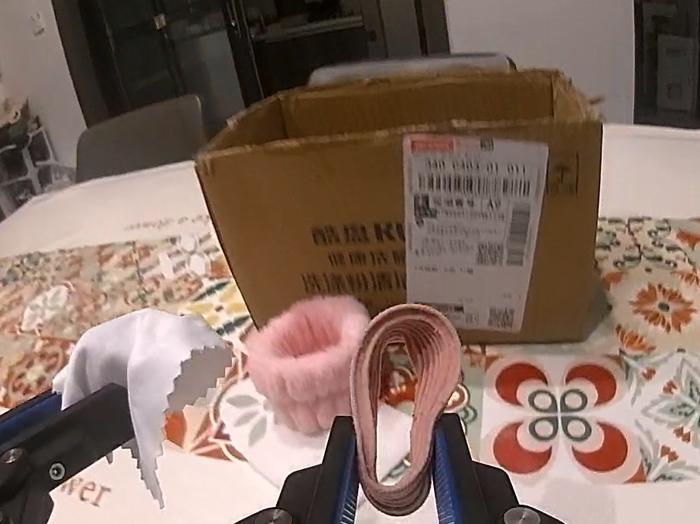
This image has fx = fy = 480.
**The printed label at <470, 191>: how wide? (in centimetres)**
roughly 7.2 cm

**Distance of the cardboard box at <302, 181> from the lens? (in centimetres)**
roughly 25.1 cm

